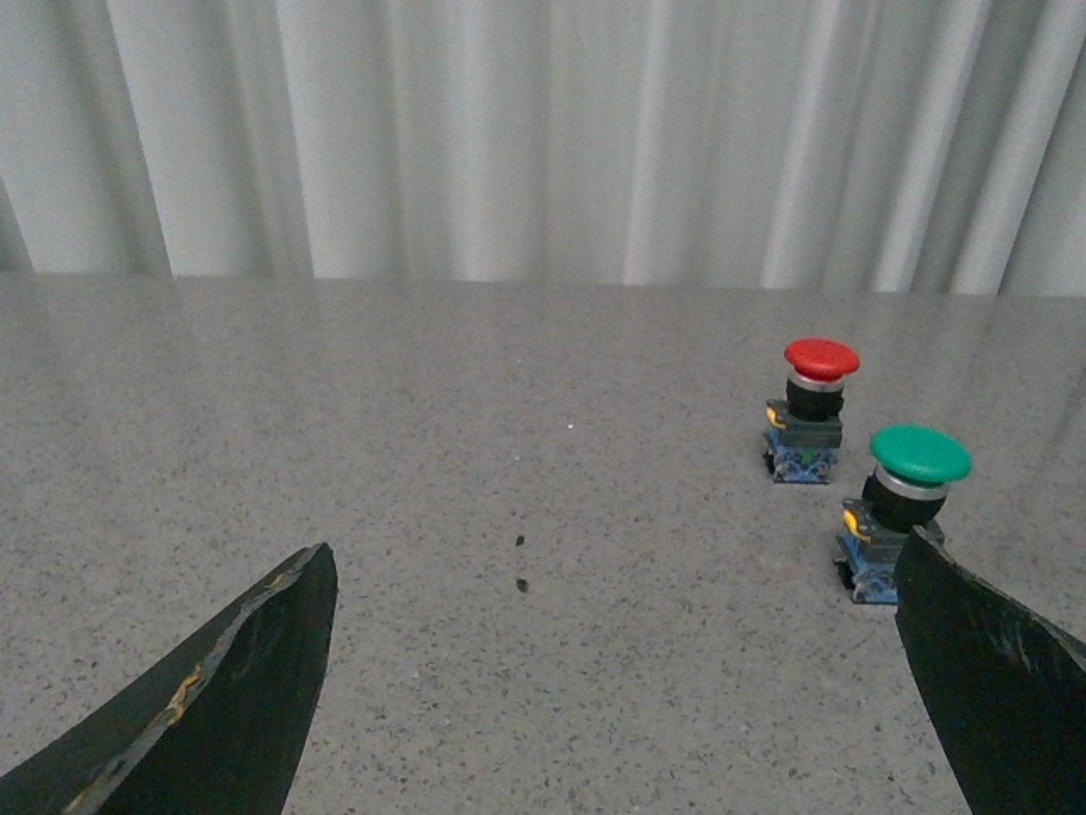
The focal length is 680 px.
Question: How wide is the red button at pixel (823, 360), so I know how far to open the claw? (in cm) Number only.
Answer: 3.6

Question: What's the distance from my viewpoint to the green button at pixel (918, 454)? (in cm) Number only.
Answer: 27.3

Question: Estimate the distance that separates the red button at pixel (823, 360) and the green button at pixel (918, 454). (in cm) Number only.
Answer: 9.2

